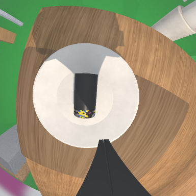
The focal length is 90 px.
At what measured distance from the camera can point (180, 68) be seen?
0.490 ft

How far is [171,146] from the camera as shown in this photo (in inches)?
7.81

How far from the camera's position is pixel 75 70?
144mm

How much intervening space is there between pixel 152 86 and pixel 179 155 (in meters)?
0.330

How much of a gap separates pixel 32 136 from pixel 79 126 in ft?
0.425

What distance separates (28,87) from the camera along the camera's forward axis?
0.150m

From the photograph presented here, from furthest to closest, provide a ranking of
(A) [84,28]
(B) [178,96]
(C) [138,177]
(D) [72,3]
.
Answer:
(D) [72,3]
(C) [138,177]
(B) [178,96]
(A) [84,28]

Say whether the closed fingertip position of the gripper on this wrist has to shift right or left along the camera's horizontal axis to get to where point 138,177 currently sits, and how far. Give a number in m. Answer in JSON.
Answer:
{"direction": "right", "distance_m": 0.142}

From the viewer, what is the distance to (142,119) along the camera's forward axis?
0.171 metres

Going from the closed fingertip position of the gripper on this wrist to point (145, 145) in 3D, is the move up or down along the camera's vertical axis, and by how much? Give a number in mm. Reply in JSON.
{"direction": "down", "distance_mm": 63}

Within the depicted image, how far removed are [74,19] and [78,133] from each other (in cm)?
21.3

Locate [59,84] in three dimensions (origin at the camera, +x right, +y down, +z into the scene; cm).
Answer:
(-6.4, -2.2, 14.8)

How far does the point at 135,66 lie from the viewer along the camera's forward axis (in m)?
0.149

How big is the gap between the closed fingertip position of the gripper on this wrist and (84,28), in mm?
176

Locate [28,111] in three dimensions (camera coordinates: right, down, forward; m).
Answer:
(-0.147, 0.029, 0.161)

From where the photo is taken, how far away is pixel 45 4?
2.435ft

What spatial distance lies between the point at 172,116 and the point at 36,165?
41.5 cm

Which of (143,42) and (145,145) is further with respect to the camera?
(145,145)

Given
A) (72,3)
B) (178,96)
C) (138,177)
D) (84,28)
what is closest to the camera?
(84,28)

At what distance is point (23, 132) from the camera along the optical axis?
173mm

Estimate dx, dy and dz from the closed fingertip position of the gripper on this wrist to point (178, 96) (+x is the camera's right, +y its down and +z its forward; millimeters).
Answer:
(181, -53, 65)

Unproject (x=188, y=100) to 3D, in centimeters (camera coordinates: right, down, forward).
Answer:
(23.8, 0.6, 16.7)

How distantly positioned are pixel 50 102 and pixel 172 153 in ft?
1.256

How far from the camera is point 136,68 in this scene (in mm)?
149

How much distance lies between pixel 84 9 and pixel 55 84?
0.507 ft

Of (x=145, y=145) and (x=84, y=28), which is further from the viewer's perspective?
(x=145, y=145)

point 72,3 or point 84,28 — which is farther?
point 72,3
